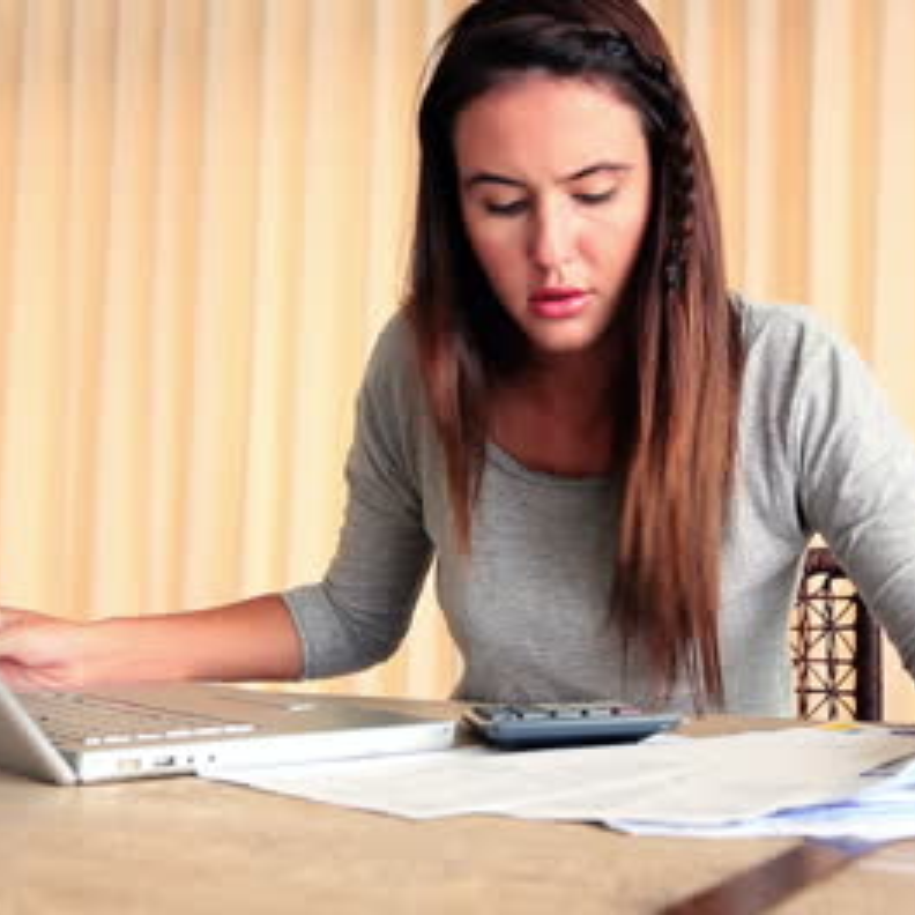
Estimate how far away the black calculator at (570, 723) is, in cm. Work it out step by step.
Endpoints: (463, 726), (681, 723)
True size ≈ 11.4 cm
Apparent size = √((681 - 463)² + (726 - 723)²) = 218 px
Focal length ≈ 1720 px
Distance from the camera = focal length × true size / apparent size = 1720 × 11.4 / 218 = 89.9 cm
